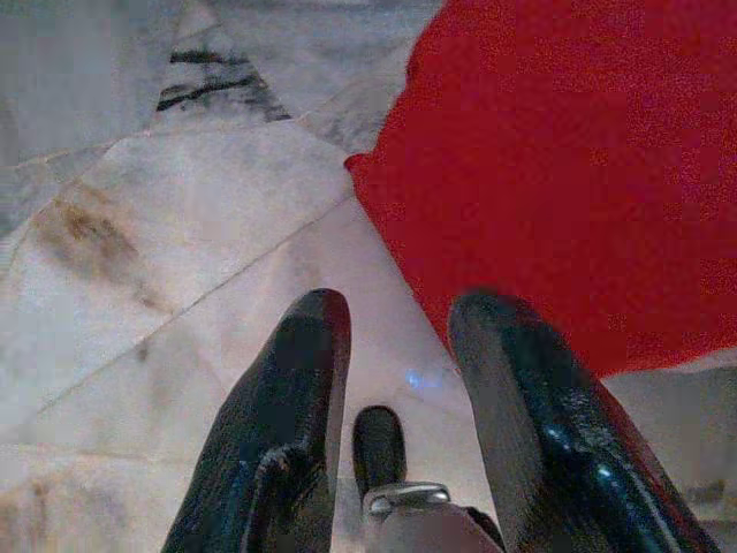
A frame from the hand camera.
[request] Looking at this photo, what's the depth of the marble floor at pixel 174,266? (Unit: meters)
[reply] 0.662 m
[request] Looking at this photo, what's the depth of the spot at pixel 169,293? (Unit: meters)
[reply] 0.655 m
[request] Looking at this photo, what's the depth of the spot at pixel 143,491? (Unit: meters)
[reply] 0.609 m
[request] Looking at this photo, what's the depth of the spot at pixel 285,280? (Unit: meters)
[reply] 0.658 m
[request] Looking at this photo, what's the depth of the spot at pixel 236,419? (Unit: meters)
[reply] 0.062 m
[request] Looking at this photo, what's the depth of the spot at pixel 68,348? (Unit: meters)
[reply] 0.641 m
